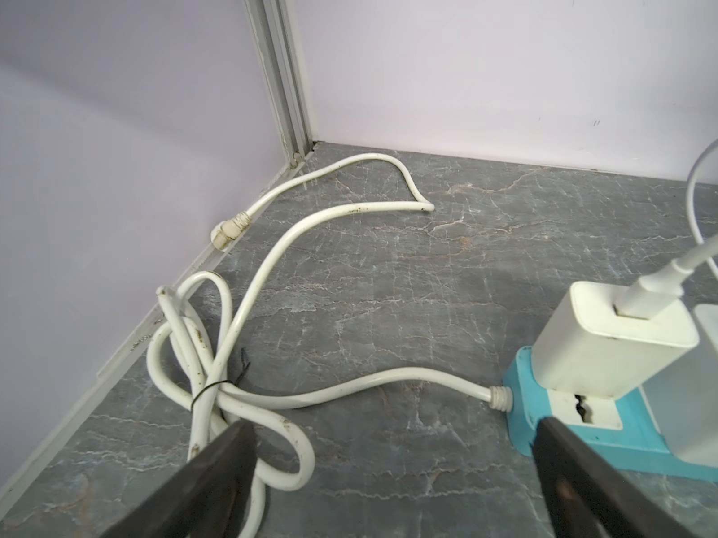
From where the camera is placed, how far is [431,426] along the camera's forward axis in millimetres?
184

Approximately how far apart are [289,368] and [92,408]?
0.420 ft

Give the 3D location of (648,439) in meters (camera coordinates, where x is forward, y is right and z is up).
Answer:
(0.139, 0.146, -0.080)

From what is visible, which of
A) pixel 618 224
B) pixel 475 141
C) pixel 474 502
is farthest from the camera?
pixel 475 141

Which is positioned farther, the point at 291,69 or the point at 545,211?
the point at 291,69

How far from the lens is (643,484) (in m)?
0.151

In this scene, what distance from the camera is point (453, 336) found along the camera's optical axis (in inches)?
8.70

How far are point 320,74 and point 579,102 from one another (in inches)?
13.07

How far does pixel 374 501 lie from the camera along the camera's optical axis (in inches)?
6.48

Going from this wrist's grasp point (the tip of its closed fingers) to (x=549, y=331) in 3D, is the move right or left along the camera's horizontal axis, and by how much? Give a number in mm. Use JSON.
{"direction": "right", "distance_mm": 86}

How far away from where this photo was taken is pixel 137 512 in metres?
0.069

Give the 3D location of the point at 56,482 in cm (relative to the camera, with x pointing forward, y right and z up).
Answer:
(19.3, -17.2, -11.5)

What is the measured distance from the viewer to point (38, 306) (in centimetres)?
23.9

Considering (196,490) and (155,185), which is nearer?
(196,490)

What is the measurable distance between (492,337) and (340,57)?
0.375m

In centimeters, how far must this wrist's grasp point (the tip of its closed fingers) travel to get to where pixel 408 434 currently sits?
10.1

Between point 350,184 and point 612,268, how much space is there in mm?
279

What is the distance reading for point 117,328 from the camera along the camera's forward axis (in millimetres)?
289

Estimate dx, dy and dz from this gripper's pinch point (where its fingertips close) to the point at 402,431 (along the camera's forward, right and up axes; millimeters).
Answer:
(89, 18, -44)

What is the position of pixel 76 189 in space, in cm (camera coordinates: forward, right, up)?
(25.0, -21.0, 5.6)

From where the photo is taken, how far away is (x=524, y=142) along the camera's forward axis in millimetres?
381

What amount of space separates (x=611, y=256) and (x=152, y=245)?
0.429 meters

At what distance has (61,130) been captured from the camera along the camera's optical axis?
0.235m

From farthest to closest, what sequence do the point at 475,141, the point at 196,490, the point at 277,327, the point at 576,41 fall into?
the point at 475,141
the point at 576,41
the point at 277,327
the point at 196,490

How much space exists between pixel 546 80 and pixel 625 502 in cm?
41.1

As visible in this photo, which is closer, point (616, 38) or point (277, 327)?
point (277, 327)

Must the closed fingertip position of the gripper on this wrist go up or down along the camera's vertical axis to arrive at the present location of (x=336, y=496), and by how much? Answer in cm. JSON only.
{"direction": "down", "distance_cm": 6.7}
